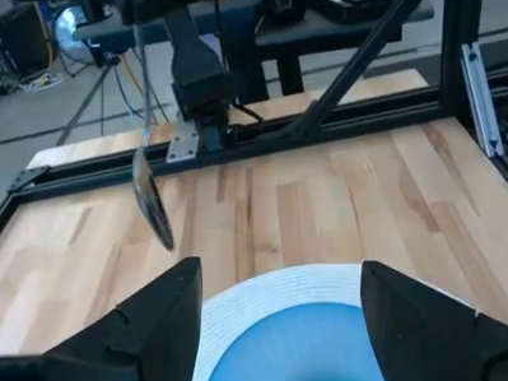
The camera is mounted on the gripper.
Q1. Relative to the TCP, is the bowl seen at (302, 380) off to the right? (Y/N)
A1. Y

Q2. How far is the bowl seen at (302, 380) beyond where the jaws currently end, along the gripper axis?
A2. Roughly 186 mm.

